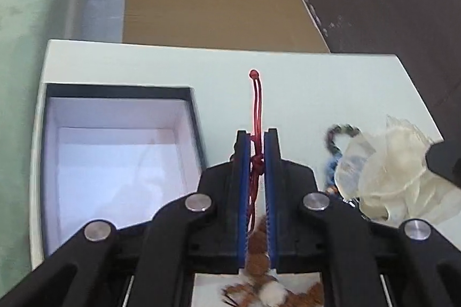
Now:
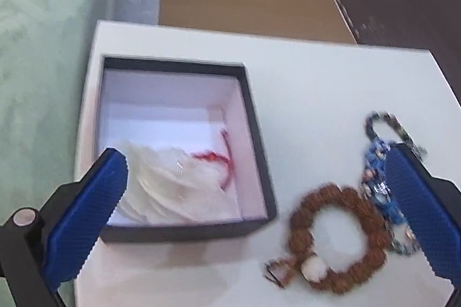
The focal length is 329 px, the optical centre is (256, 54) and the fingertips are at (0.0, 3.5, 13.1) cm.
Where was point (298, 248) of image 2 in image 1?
[255, 272]
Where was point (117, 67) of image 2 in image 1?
[62, 94]
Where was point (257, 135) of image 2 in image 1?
[202, 158]
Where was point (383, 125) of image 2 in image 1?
[345, 138]
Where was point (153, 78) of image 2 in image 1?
[100, 103]
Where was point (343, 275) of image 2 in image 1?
[304, 296]
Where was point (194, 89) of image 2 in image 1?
[143, 112]
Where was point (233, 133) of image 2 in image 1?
[183, 154]
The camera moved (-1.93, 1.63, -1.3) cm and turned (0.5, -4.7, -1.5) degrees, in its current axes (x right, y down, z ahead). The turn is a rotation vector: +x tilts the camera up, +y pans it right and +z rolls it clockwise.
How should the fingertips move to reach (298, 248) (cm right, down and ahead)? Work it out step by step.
In image 1: (255, 272)
Lens distortion: too large to triangulate
Depth by eye ≈ 21.1 cm
Right of the camera ≈ 3.0 cm
Down from the camera ≈ 14.3 cm
Offset = (right, down, depth) - fingertips = (3.0, 14.3, 21.1) - (0.0, 3.5, 13.1) = (3.0, 10.8, 8.0) cm
Would the fingertips close on that exact spot? no
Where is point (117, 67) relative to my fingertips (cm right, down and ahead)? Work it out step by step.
In image 1: (62, 94)
Lens distortion: too large to triangulate
Depth by eye ≈ 21.9 cm
Right of the camera ≈ -9.9 cm
Down from the camera ≈ 0.9 cm
Offset = (right, down, depth) - fingertips = (-9.9, 0.9, 21.9) - (0.0, 3.5, 13.1) = (-9.9, -2.6, 8.8) cm
Would the fingertips close on that exact spot? no
